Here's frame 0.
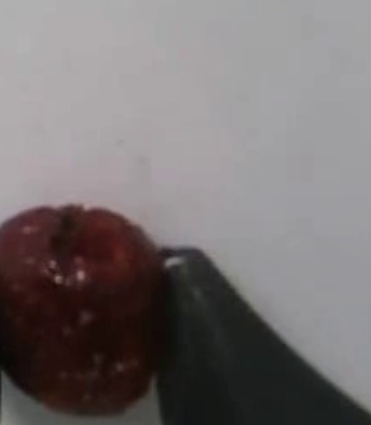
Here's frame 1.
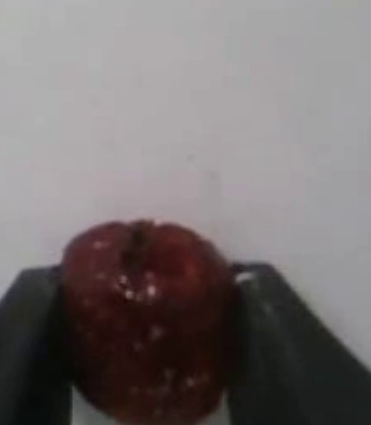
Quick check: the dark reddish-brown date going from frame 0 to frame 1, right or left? right
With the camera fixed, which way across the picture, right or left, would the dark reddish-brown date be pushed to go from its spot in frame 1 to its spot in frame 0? left
